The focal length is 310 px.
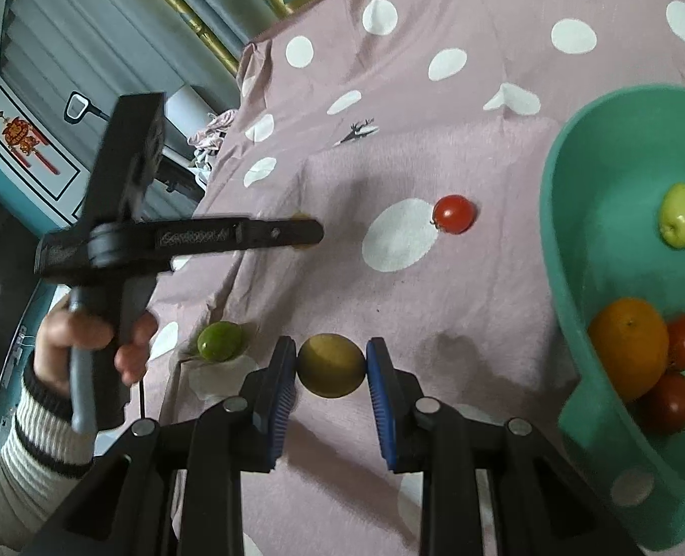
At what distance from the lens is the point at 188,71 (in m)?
0.982

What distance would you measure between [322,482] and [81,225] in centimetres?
17.7

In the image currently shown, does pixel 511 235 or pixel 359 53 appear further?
pixel 359 53

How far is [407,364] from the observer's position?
0.580 ft

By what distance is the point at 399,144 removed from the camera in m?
0.269

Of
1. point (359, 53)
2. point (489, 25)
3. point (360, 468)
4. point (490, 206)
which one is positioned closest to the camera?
point (360, 468)

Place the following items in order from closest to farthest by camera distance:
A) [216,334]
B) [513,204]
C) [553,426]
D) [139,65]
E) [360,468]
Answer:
[553,426] → [360,468] → [513,204] → [216,334] → [139,65]

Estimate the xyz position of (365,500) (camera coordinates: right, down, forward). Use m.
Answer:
(0.011, 0.105, 0.118)

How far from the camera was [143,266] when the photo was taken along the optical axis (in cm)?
15.0

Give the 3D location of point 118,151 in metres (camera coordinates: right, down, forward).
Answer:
(-0.117, -0.065, 0.120)

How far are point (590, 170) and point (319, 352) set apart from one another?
6.54 inches

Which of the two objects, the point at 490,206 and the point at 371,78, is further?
the point at 371,78

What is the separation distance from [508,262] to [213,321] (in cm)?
26.0

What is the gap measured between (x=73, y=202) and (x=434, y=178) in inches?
101.80

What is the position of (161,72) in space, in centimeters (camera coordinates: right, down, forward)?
(-81.9, -92.7, 99.2)

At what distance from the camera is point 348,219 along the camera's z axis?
0.948ft

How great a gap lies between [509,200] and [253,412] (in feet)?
0.631

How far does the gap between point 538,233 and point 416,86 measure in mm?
345

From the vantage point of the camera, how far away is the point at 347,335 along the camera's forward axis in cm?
21.6

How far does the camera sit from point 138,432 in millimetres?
62

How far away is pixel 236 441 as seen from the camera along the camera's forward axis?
0.070 metres

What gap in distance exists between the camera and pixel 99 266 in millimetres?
114

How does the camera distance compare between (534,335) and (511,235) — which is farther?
(511,235)
